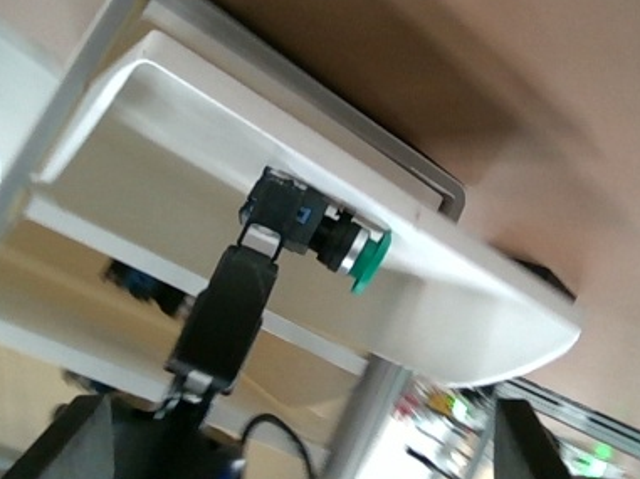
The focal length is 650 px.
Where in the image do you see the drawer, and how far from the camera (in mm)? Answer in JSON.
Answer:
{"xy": [304, 138], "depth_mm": 262}

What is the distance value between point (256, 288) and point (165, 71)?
125mm

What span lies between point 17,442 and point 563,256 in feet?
1.356

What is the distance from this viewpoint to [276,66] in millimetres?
406

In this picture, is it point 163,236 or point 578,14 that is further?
point 163,236

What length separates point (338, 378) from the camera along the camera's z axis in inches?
19.28

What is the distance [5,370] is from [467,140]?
12.22 inches

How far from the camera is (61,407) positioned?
41.6 centimetres

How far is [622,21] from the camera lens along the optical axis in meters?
0.227

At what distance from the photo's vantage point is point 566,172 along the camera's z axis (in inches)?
14.76

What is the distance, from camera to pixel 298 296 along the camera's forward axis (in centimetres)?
45.7

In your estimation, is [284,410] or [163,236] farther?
[284,410]

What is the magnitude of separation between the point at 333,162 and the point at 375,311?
21.7 cm

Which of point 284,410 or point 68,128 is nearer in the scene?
point 68,128

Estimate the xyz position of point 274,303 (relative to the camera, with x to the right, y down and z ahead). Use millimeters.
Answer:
(-31, 43, 448)

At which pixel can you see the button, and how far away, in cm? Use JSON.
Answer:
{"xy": [341, 246], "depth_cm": 35.2}

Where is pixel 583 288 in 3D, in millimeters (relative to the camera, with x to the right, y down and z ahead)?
(237, 43, 581)

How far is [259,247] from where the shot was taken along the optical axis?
1.106 ft

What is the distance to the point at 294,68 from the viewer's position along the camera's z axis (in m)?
0.413
